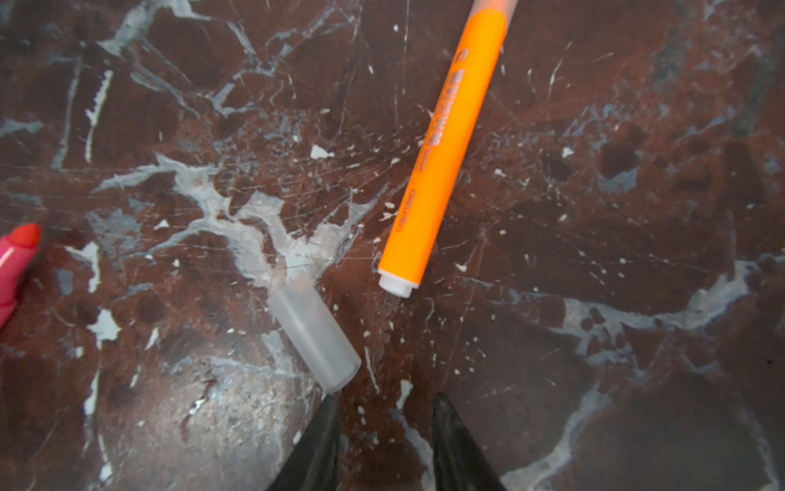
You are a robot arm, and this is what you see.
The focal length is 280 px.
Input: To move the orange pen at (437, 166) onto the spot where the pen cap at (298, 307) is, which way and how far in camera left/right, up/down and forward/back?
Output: 50 millimeters to the left, 47 millimeters down, 8 millimeters forward
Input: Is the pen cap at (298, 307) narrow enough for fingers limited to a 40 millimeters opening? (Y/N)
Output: Y
